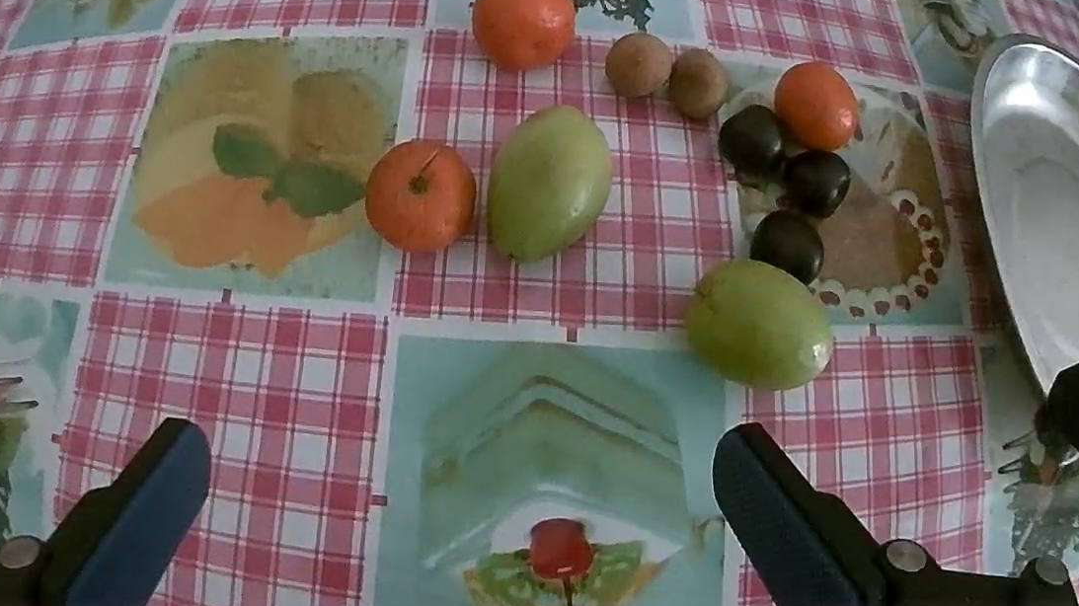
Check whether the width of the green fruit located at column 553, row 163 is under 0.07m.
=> Yes
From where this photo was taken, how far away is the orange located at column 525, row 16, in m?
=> 0.206m
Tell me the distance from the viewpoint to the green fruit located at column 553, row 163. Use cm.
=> 18.3cm
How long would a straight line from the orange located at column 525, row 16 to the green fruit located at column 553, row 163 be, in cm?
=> 6.2cm
